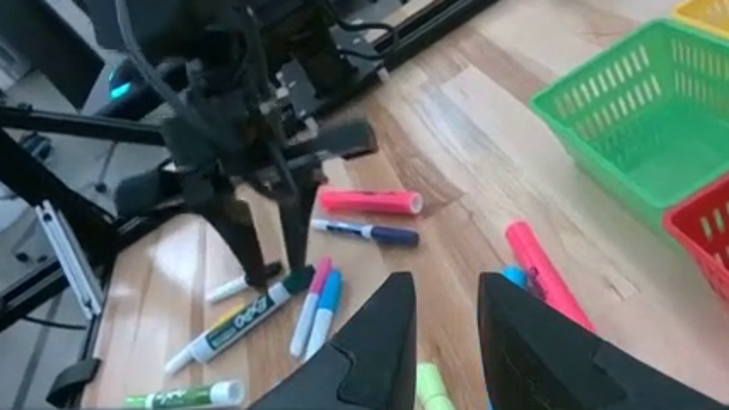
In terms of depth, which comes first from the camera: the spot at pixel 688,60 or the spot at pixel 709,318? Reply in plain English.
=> The spot at pixel 709,318, it seems.
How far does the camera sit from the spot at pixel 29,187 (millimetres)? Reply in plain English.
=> It's 661 millimetres away.
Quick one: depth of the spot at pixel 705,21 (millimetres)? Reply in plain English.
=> The depth is 375 millimetres.
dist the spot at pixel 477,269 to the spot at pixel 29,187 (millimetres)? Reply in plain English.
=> Roughly 546 millimetres in a straight line.
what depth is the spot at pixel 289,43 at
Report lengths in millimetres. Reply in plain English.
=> 648 millimetres.
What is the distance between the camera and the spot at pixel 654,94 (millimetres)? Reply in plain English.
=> The depth is 395 millimetres.
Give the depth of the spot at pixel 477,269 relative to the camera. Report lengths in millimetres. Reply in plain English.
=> Depth: 386 millimetres.
